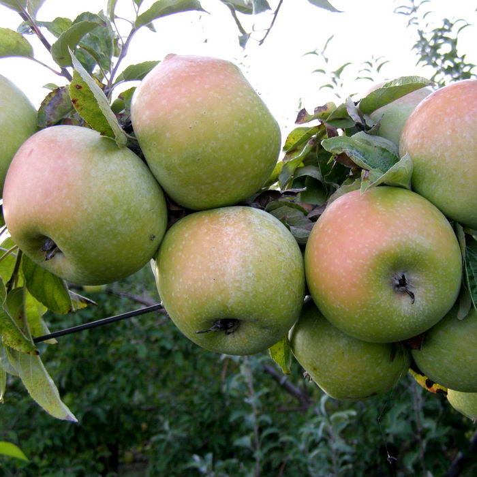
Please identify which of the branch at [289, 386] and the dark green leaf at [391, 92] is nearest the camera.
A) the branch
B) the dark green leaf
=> B
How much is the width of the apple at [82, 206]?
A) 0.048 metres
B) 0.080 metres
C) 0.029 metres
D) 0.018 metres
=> B
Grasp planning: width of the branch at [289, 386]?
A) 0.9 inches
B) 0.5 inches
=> B
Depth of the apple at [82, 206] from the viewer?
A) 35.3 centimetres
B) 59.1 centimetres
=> A
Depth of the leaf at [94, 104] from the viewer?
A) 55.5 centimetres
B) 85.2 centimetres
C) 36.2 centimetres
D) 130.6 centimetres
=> C
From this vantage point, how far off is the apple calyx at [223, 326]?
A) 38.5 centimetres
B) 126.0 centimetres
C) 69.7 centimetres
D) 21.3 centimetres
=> A
